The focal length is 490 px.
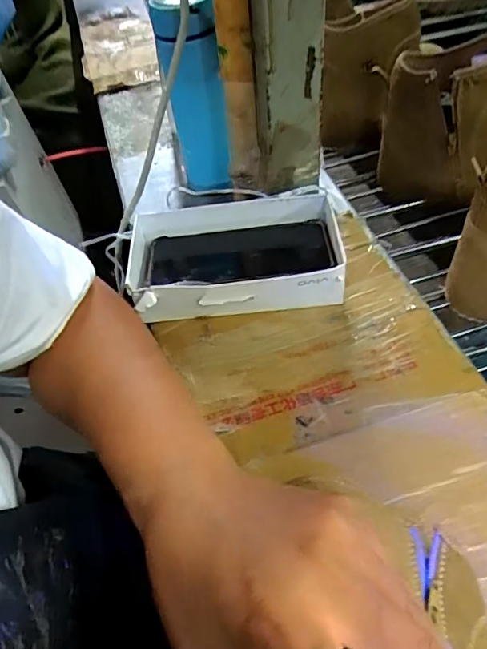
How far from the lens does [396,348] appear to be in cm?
40.4

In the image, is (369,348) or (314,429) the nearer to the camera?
(314,429)

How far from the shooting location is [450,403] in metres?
0.36

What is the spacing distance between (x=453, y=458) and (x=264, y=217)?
0.882 ft

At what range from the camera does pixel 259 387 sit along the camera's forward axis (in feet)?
1.28

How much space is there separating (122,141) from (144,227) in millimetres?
222

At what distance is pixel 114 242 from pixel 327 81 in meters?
0.34

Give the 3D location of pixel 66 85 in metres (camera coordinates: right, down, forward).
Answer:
(-0.368, -0.498, 1.021)

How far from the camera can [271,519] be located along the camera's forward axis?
0.19m

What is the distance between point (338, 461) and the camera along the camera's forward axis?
0.34m

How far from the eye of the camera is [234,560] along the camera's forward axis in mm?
179

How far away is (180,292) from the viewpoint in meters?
0.41

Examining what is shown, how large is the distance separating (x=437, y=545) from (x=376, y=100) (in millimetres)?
507

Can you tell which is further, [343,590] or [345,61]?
[345,61]

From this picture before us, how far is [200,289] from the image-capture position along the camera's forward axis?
1.325ft

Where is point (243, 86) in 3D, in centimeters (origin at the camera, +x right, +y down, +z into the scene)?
(0.0, -20.5, 42.4)

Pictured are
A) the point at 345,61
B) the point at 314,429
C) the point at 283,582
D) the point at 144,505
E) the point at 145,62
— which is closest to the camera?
the point at 283,582

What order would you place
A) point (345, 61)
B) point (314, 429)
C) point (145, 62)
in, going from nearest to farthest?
point (314, 429) → point (345, 61) → point (145, 62)

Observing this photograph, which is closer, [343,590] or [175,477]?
[343,590]

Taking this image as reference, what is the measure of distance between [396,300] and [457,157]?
20.1 centimetres

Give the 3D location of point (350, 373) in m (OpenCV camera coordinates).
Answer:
(0.086, 0.040, 0.393)

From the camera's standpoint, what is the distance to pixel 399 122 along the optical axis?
0.52 metres

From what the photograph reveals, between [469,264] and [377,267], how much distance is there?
0.08 metres
